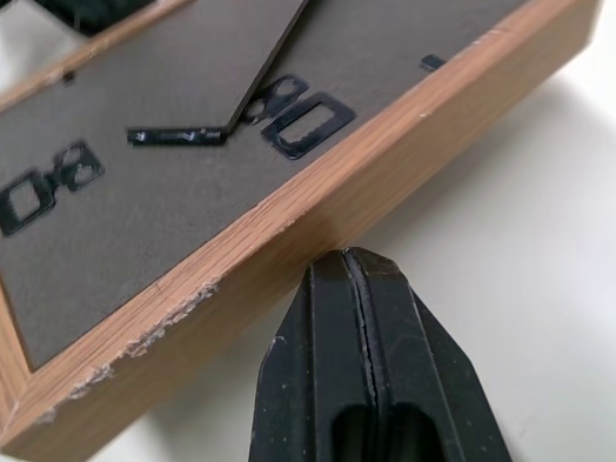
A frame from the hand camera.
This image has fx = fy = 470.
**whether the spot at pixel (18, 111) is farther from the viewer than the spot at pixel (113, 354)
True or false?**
True.

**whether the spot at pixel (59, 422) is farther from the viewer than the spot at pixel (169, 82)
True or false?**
False.

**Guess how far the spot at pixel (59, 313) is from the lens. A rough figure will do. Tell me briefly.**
9 cm, roughly.

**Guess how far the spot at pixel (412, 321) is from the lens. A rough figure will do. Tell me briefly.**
It's roughly 7 cm from the lens.

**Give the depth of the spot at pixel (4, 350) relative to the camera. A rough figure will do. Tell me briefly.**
Somewhere near 9 cm.

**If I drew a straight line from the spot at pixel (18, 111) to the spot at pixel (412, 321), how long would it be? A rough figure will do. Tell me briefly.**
Estimated: 14 cm.

